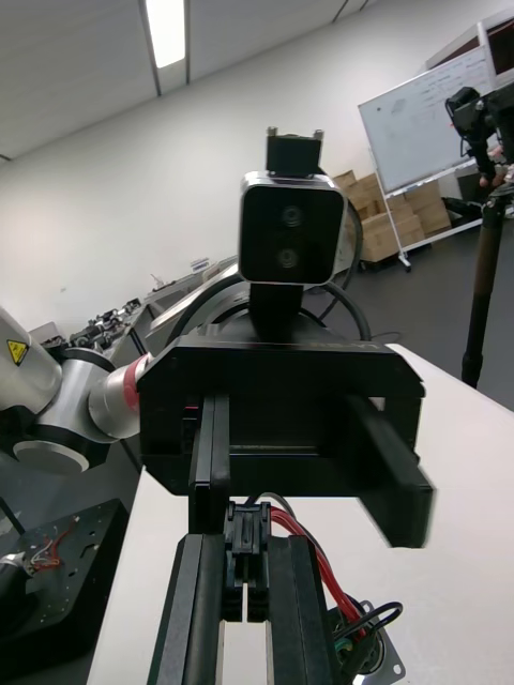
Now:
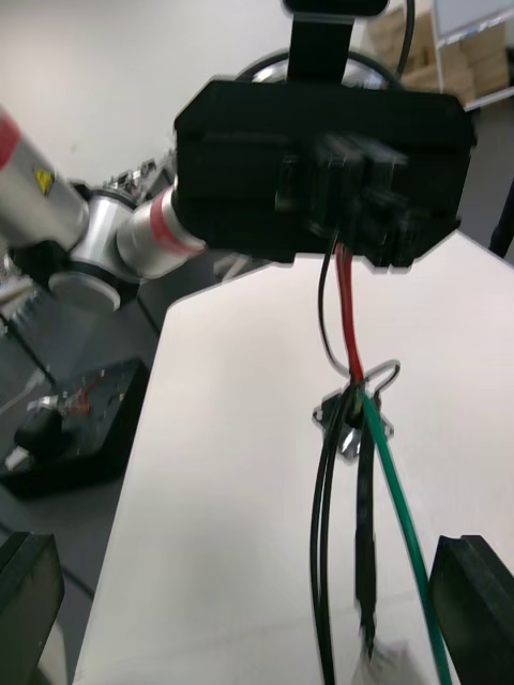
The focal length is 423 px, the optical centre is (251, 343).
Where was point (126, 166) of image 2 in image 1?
[113, 305]
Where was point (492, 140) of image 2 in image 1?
[446, 270]
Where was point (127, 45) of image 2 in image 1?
[117, 205]
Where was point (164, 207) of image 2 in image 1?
[137, 373]
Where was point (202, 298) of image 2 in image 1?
hidden
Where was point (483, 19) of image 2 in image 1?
[420, 179]
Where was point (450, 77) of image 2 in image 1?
[400, 221]
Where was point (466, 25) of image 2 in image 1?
[406, 183]
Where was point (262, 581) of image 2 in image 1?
out of view
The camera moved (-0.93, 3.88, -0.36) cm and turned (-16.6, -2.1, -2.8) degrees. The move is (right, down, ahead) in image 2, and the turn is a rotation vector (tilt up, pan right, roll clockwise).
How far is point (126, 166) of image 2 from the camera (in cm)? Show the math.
Match in image 1: (113, 305)
Lens distortion: small
Without the rotation = (113, 305) rotated by (16.6, 2.1, 2.8) degrees = (126, 169)
Parallax in y = 169 - 166 = 3 px, too small to triangulate
Estimated depth: about 465.1 cm
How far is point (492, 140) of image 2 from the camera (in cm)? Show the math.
Match in image 1: (446, 270)
Lens distortion: small
Without the rotation = (446, 270) rotated by (16.6, 2.1, 2.8) degrees = (492, 142)
Parallax in y = 142 - 140 = 2 px, too small to triangulate
Estimated depth: about 349.9 cm
